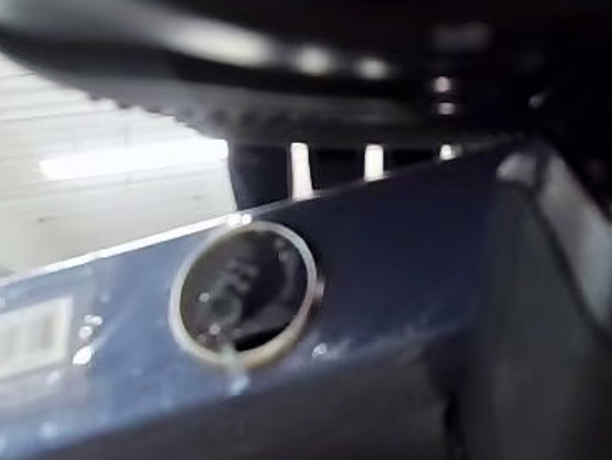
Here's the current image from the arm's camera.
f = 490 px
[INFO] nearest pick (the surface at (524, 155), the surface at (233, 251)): the surface at (524, 155)
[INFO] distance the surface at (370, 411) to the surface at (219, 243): 0.035 m
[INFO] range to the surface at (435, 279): 0.069 m
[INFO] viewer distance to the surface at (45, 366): 0.079 m
